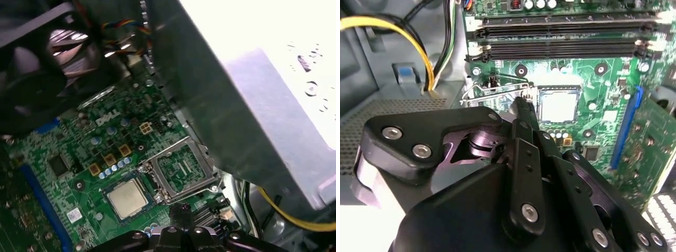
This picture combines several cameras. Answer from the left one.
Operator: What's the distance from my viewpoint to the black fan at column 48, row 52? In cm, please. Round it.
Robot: 12
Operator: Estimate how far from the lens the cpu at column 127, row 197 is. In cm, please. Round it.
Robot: 21
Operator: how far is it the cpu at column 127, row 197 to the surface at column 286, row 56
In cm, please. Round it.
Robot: 18
